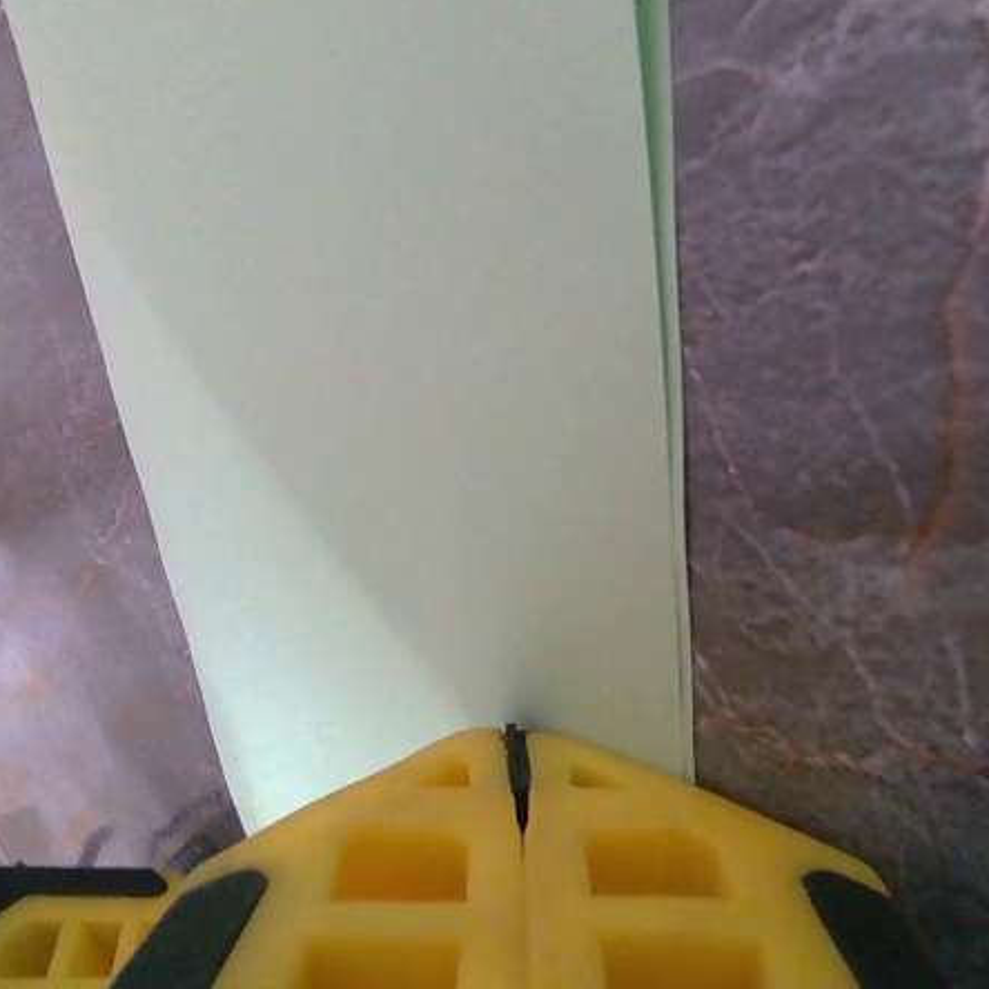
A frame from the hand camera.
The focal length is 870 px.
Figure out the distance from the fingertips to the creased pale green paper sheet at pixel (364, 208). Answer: My estimate: 61 millimetres.
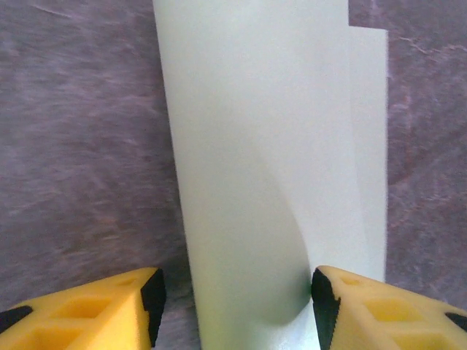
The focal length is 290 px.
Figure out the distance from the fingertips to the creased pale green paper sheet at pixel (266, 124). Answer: My estimate: 54 millimetres.
